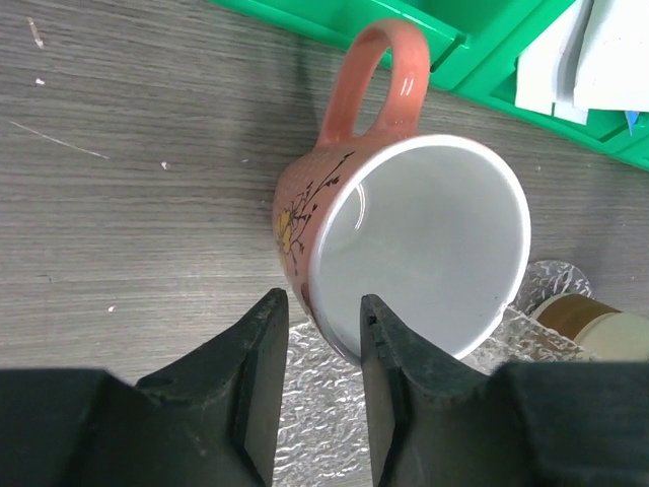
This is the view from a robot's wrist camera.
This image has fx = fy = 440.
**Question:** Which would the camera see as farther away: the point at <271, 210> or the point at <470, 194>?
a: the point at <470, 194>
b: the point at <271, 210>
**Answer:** b

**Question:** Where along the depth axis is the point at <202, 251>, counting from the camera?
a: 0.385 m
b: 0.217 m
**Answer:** b

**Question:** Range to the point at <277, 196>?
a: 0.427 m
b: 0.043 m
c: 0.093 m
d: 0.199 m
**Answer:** d

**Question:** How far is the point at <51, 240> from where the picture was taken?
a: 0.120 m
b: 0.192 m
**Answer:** b

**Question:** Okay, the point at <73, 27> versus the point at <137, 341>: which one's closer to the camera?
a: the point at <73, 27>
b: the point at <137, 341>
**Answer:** a

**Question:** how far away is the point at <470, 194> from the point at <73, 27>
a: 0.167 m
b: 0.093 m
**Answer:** a

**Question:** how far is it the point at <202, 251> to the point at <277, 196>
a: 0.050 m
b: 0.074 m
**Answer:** a

